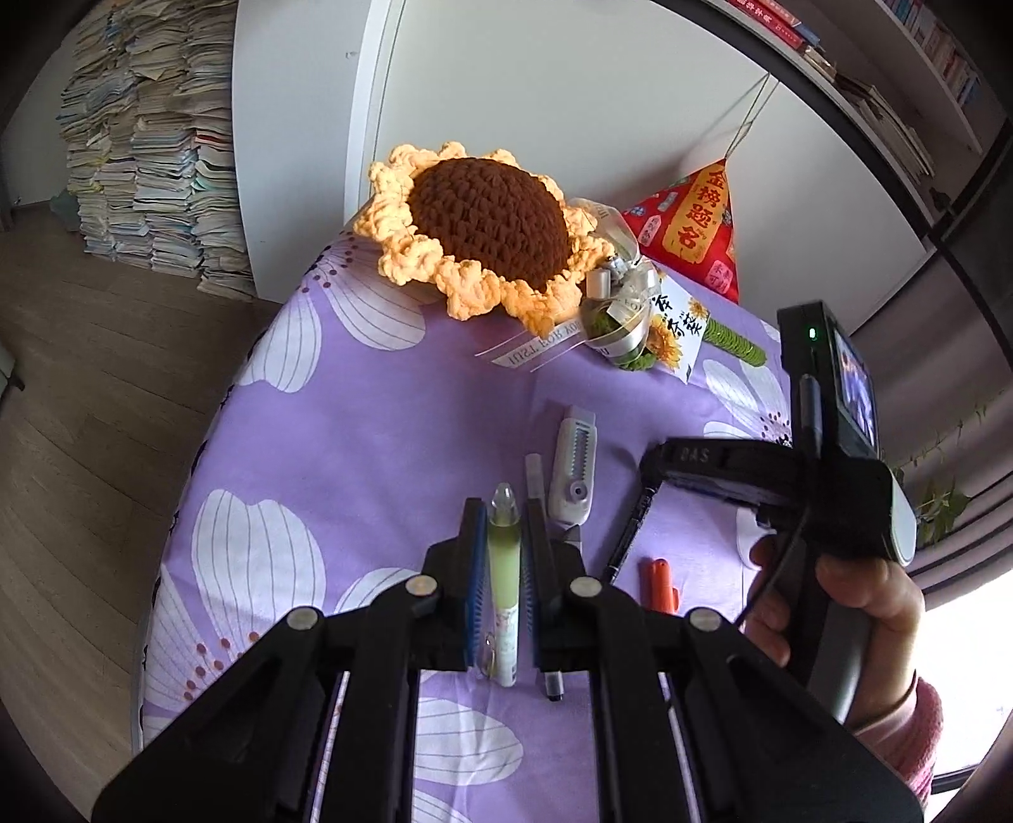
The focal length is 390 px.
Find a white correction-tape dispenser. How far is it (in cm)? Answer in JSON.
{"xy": [571, 490], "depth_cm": 21.8}
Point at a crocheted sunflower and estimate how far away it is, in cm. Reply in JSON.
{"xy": [487, 230], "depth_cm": 23.7}
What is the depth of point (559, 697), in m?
0.17
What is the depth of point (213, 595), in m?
0.14
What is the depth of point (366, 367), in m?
0.24
